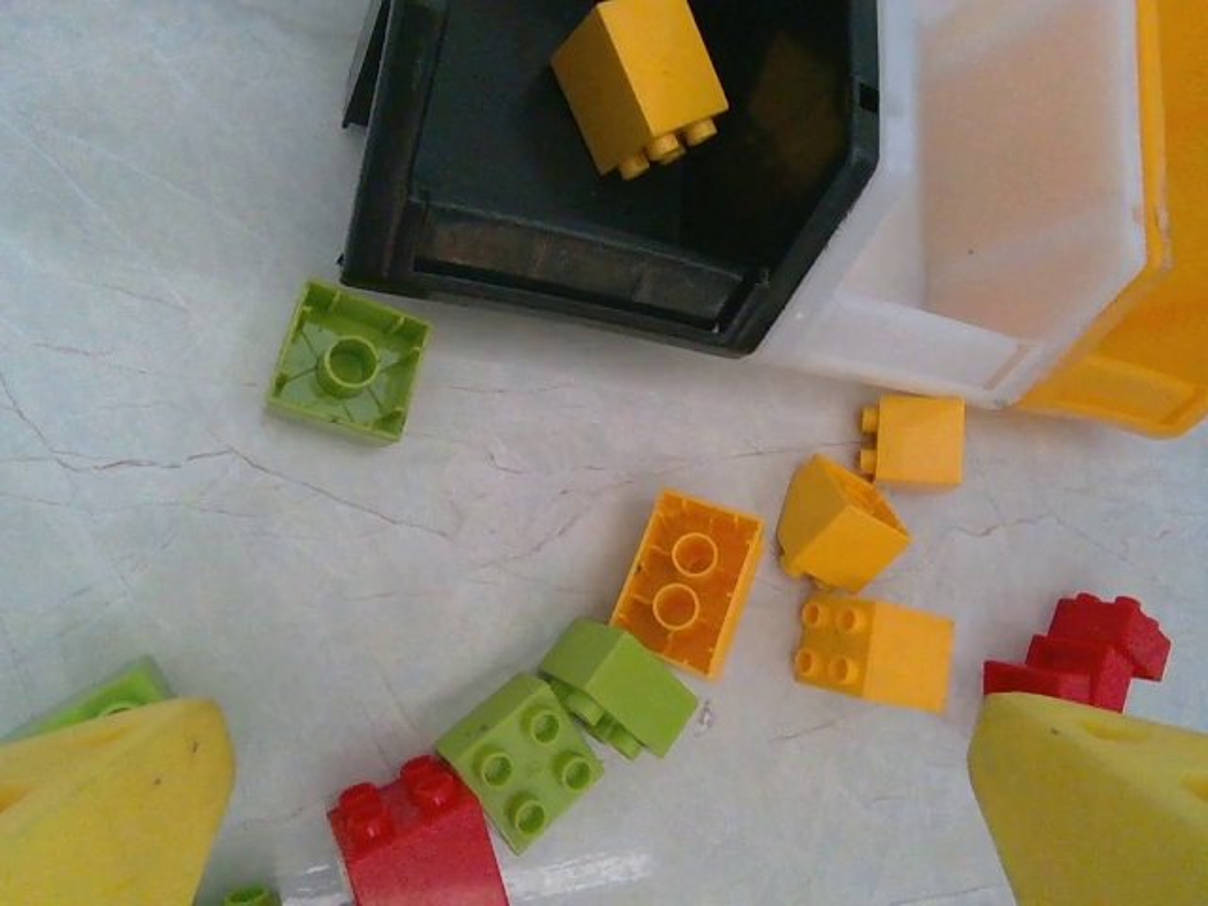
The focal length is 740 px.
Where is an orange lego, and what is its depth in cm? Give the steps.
Position in the image: (882, 652)
Edges: (804, 639), (951, 664)
Span in the image = √((951 − 804)² + (664 − 639)²) = 149 px
Physical span ≈ 4.9 cm
Depth = focal length × physical span ÷ span in the image = 740 × 4.9 ÷ 149 = 24.3 cm
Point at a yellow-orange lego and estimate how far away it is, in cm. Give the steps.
Position in the image: (689, 580)
Edges: (634, 559), (745, 602)
Span in the image = √((745 − 634)² + (602 − 559)²) = 119 px
Physical span ≈ 3.4 cm
Depth = focal length × physical span ÷ span in the image = 740 × 3.4 ÷ 119 = 21.1 cm
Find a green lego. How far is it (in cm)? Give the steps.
Position in the image: (518, 750)
Edges: (481, 703), (562, 810)
Span in the image = √((562 − 481)² + (810 − 703)²) = 134 px
Physical span ≈ 3.5 cm
Depth = focal length × physical span ÷ span in the image = 740 × 3.5 ÷ 134 = 19.3 cm
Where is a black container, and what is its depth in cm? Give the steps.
Position in the image: (484, 202)
Edges: (361, 176), (869, 176)
Span in the image = 869 − 361 = 508 px
Physical span ≈ 12.3 cm
Depth = focal length × physical span ÷ span in the image = 740 × 12.3 ÷ 508 = 17.9 cm
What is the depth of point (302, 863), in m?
0.183
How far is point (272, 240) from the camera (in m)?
0.192
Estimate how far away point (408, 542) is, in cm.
20.2
